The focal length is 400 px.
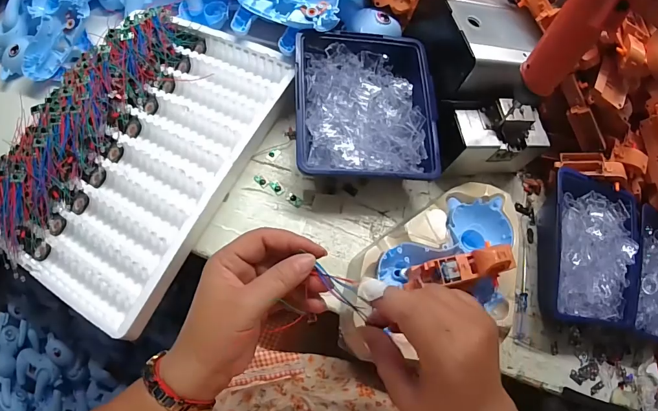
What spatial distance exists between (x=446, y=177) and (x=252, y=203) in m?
0.223

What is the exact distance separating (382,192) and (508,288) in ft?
0.556

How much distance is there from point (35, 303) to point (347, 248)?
2.428ft

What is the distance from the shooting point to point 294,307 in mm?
274

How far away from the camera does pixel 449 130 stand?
38.9cm

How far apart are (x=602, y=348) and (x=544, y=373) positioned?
0.108 metres

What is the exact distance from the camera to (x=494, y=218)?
39.4 centimetres

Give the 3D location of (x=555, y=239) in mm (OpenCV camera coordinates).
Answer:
(242, 29, 371)

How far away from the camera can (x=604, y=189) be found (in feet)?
1.301

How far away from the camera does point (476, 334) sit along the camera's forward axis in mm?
220

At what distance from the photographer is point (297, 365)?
1.375ft

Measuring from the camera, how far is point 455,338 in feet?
0.689

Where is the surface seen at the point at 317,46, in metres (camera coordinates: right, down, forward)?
(-0.008, -0.174, 0.412)

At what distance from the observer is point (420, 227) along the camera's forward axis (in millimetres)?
367

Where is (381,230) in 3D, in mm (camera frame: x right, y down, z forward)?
(54, 26, 411)

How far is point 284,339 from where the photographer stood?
45.0cm
